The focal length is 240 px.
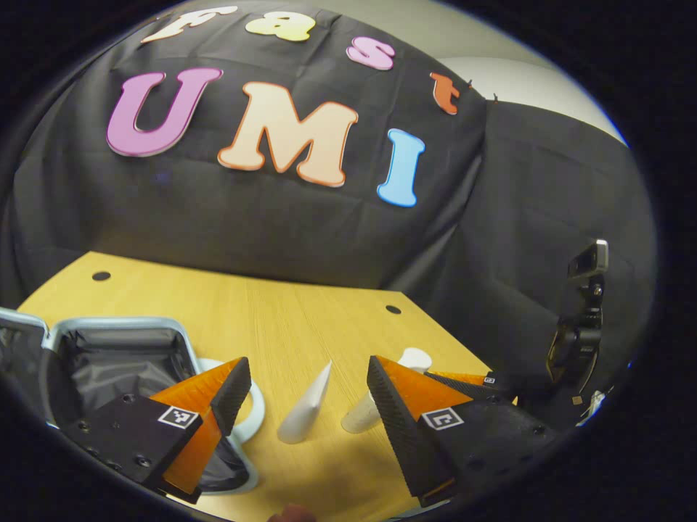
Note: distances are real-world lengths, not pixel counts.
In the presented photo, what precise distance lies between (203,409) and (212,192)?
550 millimetres

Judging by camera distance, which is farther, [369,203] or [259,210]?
[369,203]

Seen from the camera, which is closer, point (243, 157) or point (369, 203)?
point (243, 157)

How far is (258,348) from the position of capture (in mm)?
357

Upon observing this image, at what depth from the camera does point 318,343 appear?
42.9cm

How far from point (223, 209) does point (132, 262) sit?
33.3 cm

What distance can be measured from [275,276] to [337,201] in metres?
0.30

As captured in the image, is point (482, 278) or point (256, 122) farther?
point (482, 278)

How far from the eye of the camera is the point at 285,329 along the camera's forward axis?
1.442ft

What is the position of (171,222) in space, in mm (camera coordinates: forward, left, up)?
(454, 438, 117)

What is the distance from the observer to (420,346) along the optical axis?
52.1 cm

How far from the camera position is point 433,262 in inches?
33.10

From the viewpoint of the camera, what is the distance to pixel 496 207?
0.70m

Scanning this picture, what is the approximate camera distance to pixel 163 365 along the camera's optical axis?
21.1cm

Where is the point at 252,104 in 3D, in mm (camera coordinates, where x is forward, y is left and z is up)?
(398, 207, 431)

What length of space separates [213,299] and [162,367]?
261 mm

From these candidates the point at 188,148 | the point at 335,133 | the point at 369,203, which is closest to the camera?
the point at 188,148

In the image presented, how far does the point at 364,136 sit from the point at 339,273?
472 mm

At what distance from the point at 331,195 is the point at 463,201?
0.54 meters

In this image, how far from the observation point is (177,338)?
0.24 metres

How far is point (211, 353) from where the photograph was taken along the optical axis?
30.0cm

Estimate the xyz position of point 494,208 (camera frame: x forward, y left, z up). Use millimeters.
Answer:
(704, -537, 214)

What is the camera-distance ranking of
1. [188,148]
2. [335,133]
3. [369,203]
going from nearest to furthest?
[188,148], [335,133], [369,203]
